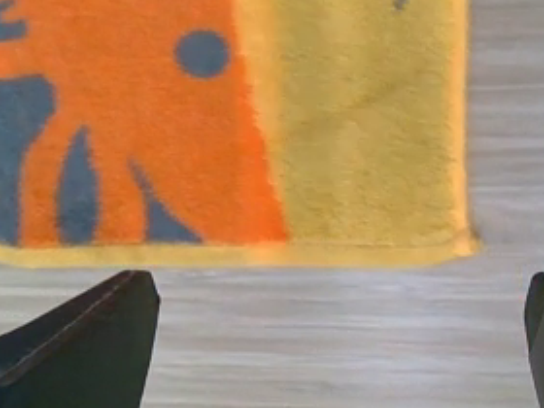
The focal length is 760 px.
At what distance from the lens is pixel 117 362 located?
0.134 m

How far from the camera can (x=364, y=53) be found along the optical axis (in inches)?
10.55

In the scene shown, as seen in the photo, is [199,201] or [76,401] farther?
[199,201]

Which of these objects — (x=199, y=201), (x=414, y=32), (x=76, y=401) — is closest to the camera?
(x=76, y=401)

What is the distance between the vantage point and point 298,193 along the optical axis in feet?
0.933

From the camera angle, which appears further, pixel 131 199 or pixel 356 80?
pixel 131 199

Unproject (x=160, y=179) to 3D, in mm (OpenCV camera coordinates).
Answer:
(-42, -9, 296)

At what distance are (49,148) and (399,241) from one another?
0.139 metres

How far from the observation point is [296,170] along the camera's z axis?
28.3cm

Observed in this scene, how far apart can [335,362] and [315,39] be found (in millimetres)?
123

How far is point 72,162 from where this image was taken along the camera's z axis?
30.2cm

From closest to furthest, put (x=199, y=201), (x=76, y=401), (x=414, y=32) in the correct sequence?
(x=76, y=401)
(x=414, y=32)
(x=199, y=201)

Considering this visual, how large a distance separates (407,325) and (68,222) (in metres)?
0.138

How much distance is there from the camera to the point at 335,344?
0.968 feet

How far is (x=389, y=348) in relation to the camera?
0.290 metres

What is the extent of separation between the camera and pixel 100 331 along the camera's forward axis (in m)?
0.125

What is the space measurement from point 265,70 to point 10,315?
5.87 inches

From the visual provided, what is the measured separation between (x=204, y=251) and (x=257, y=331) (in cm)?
3.8

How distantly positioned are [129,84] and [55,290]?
91 millimetres

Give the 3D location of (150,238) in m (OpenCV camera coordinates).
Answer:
(-0.046, 0.013, 0.303)

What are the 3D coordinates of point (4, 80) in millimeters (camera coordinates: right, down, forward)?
(-101, -47, 302)

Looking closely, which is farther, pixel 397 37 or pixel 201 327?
pixel 201 327

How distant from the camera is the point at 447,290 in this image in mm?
280
